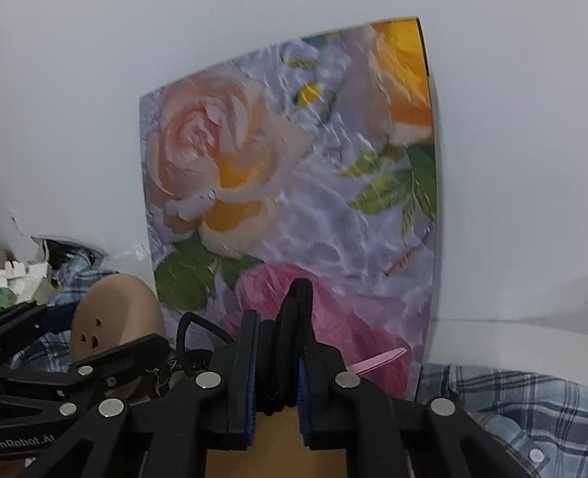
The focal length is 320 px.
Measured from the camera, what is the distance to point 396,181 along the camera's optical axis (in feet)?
0.65

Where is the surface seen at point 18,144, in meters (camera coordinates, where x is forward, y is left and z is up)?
(0.518, 0.662, 0.231)

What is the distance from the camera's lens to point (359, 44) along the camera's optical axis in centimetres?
18.6

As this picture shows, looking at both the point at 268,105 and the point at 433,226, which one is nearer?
the point at 433,226

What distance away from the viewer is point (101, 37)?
30.4 cm

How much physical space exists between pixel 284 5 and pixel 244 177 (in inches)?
6.53

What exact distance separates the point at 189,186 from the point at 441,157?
23.2cm

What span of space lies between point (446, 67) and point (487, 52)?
0.137ft

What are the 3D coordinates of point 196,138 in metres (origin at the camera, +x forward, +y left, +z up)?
(0.271, 0.089, 0.093)

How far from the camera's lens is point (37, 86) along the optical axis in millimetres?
400

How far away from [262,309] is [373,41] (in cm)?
23.3

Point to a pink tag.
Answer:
(377,359)

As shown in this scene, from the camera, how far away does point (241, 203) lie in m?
0.26

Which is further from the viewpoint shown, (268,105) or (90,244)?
(90,244)

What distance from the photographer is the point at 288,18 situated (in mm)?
232

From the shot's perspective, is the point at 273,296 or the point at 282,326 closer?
the point at 282,326

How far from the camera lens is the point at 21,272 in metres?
0.42

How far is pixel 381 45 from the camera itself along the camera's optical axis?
0.18m
